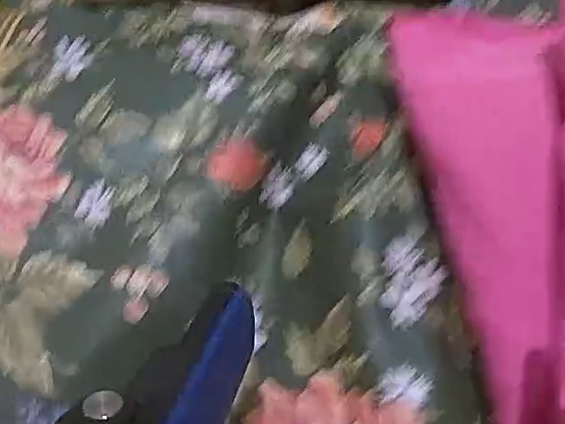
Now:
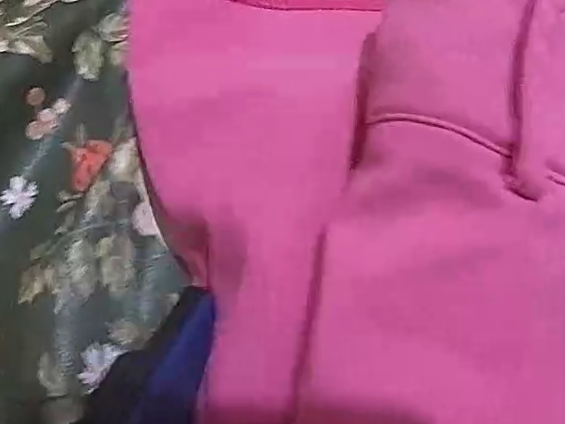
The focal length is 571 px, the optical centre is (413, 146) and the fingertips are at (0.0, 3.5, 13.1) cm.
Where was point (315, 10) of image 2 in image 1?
[517, 38]
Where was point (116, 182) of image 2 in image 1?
[395, 143]
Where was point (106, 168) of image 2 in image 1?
[387, 136]
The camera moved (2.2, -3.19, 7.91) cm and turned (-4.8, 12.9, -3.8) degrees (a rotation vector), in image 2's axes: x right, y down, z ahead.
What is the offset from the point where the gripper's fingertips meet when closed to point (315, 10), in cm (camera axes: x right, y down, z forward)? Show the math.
Same point in image 1: (517, 38)
Lens distortion: too large to triangulate
Depth by eye ≈ 13.9 cm
Right of the camera = (x - centre x) * depth / focal length = (315 - 413) * 13.9 / 571 = -2.4 cm
Down from the camera = (y - centre y) * depth / focal length = (10 - 146) * 13.9 / 571 = -3.3 cm
From the fingertips = (right, down, depth) - fingertips = (-2.4, -3.3, 13.9) - (0.0, 3.5, 13.1) = (-2.4, -6.8, 0.8) cm
Between the fingers? no
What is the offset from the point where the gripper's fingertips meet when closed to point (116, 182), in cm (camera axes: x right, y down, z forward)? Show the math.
Same point in image 1: (395, 143)
Lens distortion: too large to triangulate
Depth by eye ≈ 12.8 cm
Right of the camera ≈ -7.4 cm
Down from the camera ≈ 0.9 cm
From the fingertips = (right, down, depth) - fingertips = (-7.4, 0.9, 12.8) - (0.0, 3.5, 13.1) = (-7.4, -2.6, -0.3) cm
Between the fingers? no
